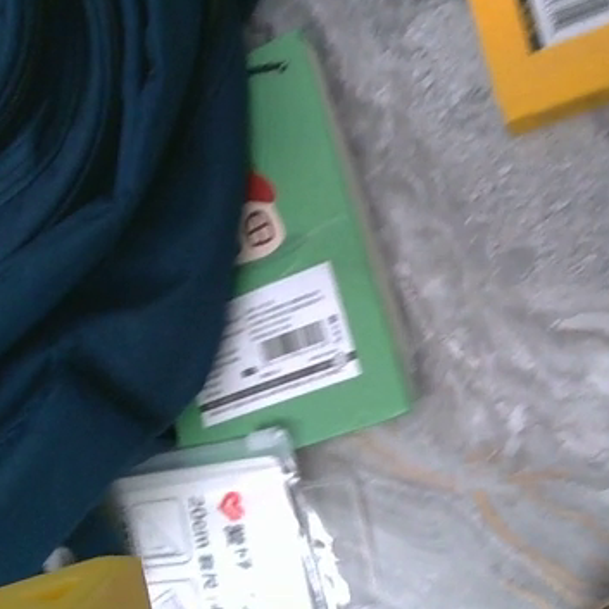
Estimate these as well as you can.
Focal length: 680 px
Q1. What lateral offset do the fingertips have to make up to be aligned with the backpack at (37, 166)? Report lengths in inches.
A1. 5 in left

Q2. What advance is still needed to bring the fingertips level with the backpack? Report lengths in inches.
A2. roughly 6 in

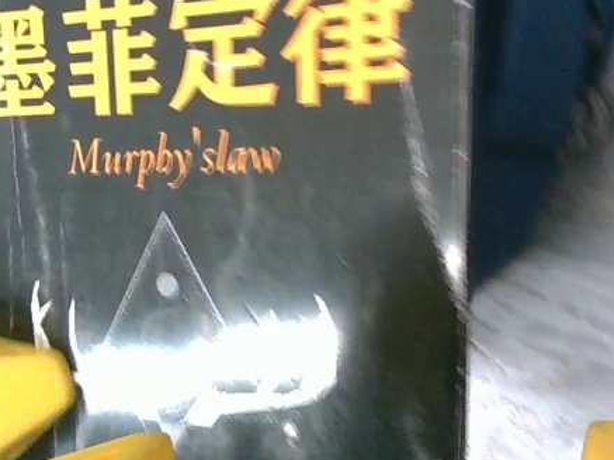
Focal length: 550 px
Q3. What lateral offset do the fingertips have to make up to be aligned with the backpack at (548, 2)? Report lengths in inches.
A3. 3 in right

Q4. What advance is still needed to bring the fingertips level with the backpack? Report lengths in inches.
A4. roughly 7 in

